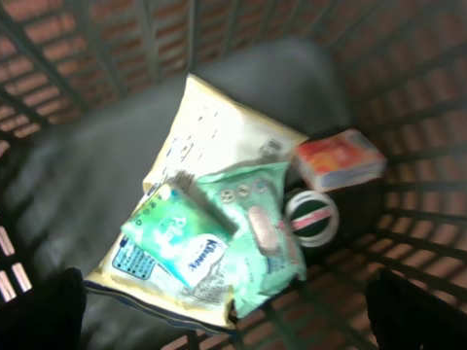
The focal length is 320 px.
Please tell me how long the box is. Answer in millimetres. 81
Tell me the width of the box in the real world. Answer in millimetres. 53
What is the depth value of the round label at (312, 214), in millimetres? 317
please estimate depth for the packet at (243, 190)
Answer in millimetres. 280
